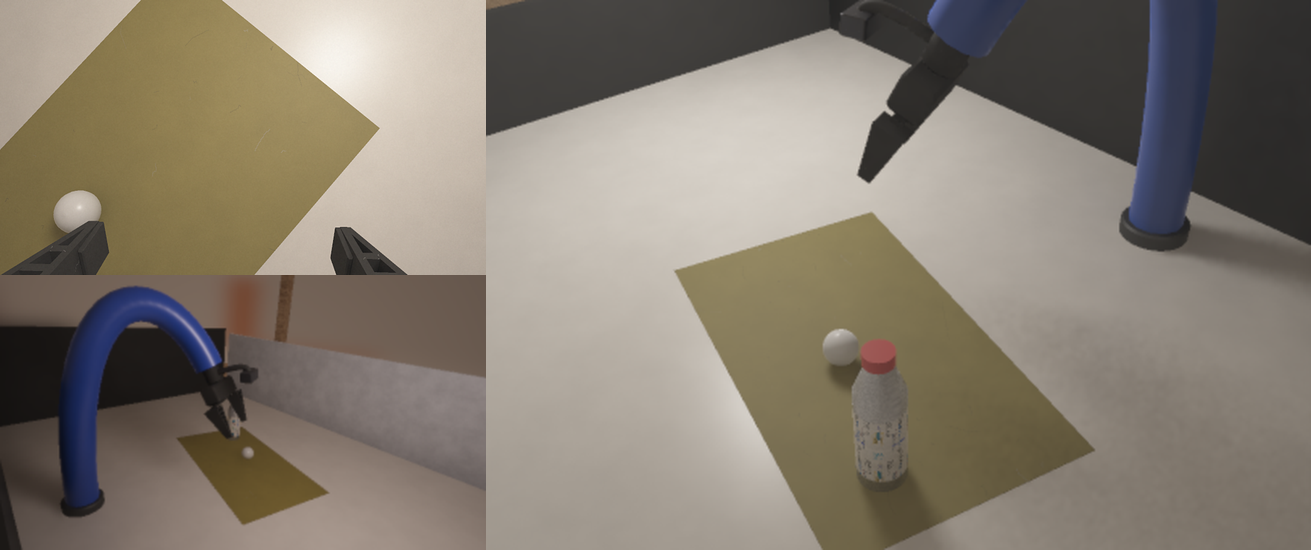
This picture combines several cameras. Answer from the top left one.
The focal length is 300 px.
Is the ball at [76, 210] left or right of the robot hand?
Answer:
Left
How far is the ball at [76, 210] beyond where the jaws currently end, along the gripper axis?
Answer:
Approximately 12.0cm
